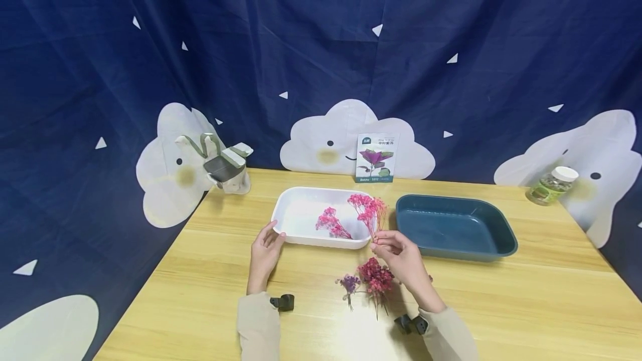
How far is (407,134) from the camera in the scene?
63.8cm

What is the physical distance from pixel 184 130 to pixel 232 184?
18.7 cm

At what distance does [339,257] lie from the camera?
1.796 feet

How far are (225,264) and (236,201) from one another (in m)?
0.205

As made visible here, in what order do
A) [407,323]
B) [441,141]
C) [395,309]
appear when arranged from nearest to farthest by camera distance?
[407,323] < [395,309] < [441,141]

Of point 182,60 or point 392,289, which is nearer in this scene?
point 392,289

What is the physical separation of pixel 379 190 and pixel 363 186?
0.048 metres

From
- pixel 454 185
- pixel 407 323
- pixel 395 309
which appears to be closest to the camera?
pixel 407 323

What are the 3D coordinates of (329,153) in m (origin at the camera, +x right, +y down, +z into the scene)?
(0.019, -0.088, 0.698)

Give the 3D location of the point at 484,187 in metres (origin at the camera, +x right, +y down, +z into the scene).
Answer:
(0.477, 0.024, 0.697)

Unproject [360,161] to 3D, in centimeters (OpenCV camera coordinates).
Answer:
(10.8, -6.0, 68.9)

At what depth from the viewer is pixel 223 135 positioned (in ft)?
2.339

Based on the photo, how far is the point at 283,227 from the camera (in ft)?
1.885

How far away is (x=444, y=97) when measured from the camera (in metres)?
0.557

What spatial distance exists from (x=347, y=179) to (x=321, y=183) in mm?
82

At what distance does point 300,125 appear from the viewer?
2.161 ft

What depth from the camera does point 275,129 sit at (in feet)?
2.213

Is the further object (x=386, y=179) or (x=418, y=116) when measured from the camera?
(x=386, y=179)

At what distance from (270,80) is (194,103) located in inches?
9.99

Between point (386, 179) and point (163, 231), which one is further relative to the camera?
point (386, 179)

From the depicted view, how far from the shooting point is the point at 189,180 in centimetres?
63.0

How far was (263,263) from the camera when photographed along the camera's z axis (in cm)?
45.7

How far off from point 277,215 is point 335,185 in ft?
0.683
